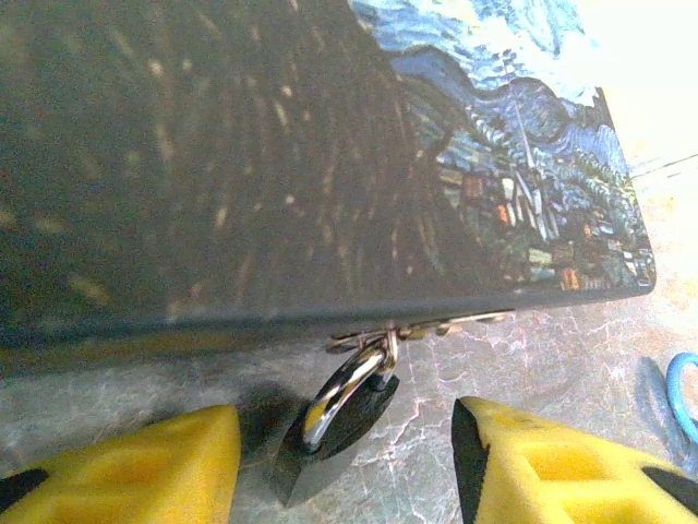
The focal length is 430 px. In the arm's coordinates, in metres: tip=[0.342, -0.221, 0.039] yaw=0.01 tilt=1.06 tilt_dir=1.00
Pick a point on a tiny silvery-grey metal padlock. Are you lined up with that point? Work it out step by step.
Tiny silvery-grey metal padlock: pixel (321, 444)
Spot straight below the gripper: (349, 421)
Gap right in the image ~ -0.008 m
Gap up in the image ~ -0.004 m
Image right, in the arm's axes = (cos(yaw), sin(yaw)) = (cos(0.01), sin(0.01)) = (1.000, 0.010)
Image up, in the arm's axes = (-sin(yaw), cos(yaw)) = (-0.010, 1.000)
Move = gap right * image right + gap up * image up = -0.008 * (1.000, 0.010) + (-0.004) * (-0.010, 1.000) = (-0.008, -0.004) m
Goal = tip + move = (0.342, -0.221) + (-0.008, -0.004) = (0.334, -0.225) m
Length of the move = sqrt((-0.008)**2 + (-0.004)**2) = 0.009 m
Lined up (within 0.02 m)? 0.009 < 0.02, so yes
